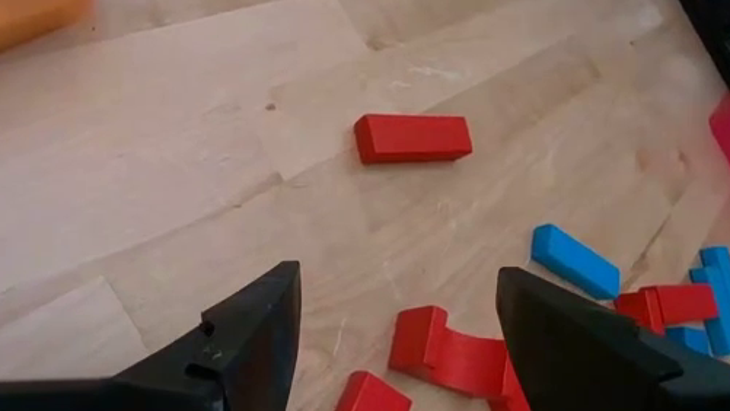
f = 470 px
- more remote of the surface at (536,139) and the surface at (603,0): surface at (603,0)
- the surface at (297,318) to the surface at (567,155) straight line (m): 0.338
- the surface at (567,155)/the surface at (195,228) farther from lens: surface at (567,155)
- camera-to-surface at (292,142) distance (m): 0.251
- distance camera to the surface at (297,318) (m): 0.100
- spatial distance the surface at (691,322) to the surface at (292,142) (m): 0.378
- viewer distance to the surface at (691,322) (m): 0.404
